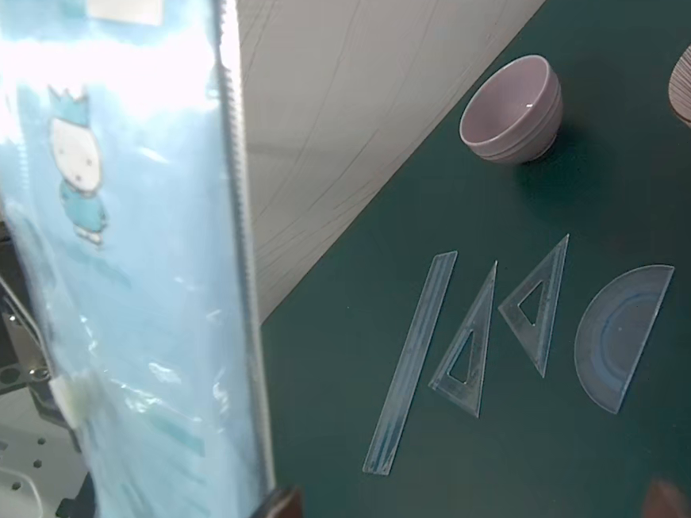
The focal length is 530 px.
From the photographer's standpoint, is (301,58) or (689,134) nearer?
(689,134)

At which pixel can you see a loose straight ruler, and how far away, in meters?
(410, 361), 0.515 meters

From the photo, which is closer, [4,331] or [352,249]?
[4,331]

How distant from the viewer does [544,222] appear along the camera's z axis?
1.546 ft

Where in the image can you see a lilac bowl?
[513, 119]

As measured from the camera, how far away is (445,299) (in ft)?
1.726

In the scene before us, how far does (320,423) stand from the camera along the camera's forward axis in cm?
57.5

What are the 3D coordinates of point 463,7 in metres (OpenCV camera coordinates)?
(0.166, -0.329, 0.707)

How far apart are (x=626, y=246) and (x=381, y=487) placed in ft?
0.885

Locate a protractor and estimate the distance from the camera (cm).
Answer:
(624, 337), 34.7 cm

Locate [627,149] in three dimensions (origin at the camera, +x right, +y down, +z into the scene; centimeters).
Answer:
(25.5, -9.2, 43.8)

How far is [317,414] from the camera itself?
58.5 centimetres

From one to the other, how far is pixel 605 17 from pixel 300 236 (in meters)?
0.503

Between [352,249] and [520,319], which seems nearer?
[520,319]

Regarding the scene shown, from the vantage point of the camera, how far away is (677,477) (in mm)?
278

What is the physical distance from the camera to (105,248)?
13.3 cm

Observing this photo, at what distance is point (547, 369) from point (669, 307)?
99 mm

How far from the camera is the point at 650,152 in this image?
16.35 inches

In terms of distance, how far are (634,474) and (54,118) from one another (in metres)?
0.324

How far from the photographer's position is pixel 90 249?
13.7cm
